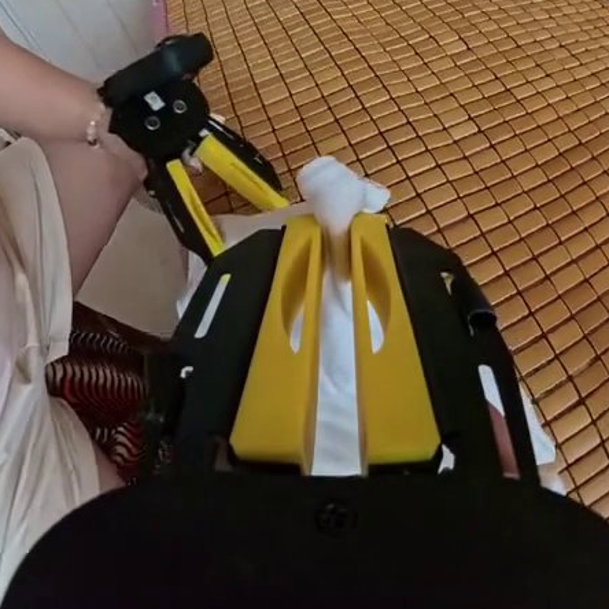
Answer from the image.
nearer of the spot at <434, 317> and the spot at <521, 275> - the spot at <434, 317>
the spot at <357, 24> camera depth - 0.432 m
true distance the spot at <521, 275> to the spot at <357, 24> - 0.404 m
